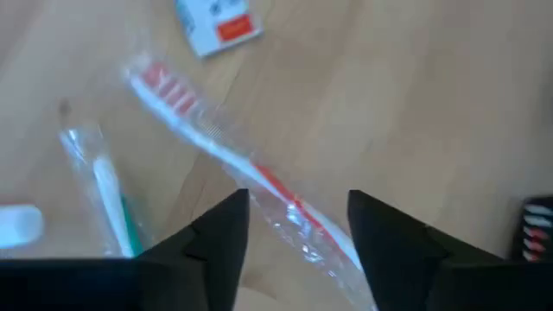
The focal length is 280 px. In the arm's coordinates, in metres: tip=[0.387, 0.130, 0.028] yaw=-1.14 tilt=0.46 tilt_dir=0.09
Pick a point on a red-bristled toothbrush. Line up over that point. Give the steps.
Red-bristled toothbrush: at (226, 160)
Going straight down, the gripper lands at: (285, 195)
Gap right in the picture ≈ -0.029 m
Gap up in the picture ≈ 0.018 m
Picture right, in the arm's axes = (cos(yaw), sin(yaw)) = (cos(-1.14), sin(-1.14)) = (0.418, -0.909)
Picture up, in the arm's axes = (-sin(yaw), cos(yaw)) = (0.909, 0.418)
Move = gap right * picture right + gap up * picture up = -0.029 * (0.418, -0.909) + 0.018 * (0.909, 0.418) = (0.004, 0.034) m
New position = tip + move = (0.387, 0.130) + (0.004, 0.034) = (0.391, 0.164) m
Distance to move = sqrt(0.004^2 + 0.034^2) = 0.034 m
Lined up before the move (within 0.02 m)? 0.034 >= 0.02, so no
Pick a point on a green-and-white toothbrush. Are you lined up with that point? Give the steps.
Green-and-white toothbrush: at (111, 203)
Going straight down, the gripper lands at: (285, 195)
Gap right in the picture ≈ -0.080 m
Gap up in the picture ≈ -0.003 m
Picture right, in the arm's axes = (cos(yaw), sin(yaw)) = (cos(-1.14), sin(-1.14)) = (0.418, -0.909)
Picture up, in the arm's axes = (-sin(yaw), cos(yaw)) = (0.909, 0.418)
Move = gap right * picture right + gap up * picture up = -0.080 * (0.418, -0.909) + (-0.003) * (0.909, 0.418) = (-0.036, 0.071) m
New position = tip + move = (0.387, 0.130) + (-0.036, 0.071) = (0.351, 0.201) m
Distance to move = sqrt((-0.036)^2 + 0.071^2) = 0.080 m
Lined up (within 0.02 m)? 0.080 >= 0.02, so no
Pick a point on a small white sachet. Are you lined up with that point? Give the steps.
Small white sachet: at (217, 22)
Going straight down, the gripper lands at: (285, 195)
Gap right in the picture ≈ -0.036 m
Gap up in the picture ≈ 0.086 m
Picture right, in the arm's axes = (cos(yaw), sin(yaw)) = (cos(-1.14), sin(-1.14)) = (0.418, -0.909)
Picture up, in the arm's axes = (-sin(yaw), cos(yaw)) = (0.909, 0.418)
Move = gap right * picture right + gap up * picture up = -0.036 * (0.418, -0.909) + 0.086 * (0.909, 0.418) = (0.063, 0.069) m
New position = tip + move = (0.387, 0.130) + (0.063, 0.069) = (0.450, 0.199) m
Distance to move = sqrt(0.063^2 + 0.069^2) = 0.093 m
Lined up (within 0.02 m)? 0.093 >= 0.02, so no
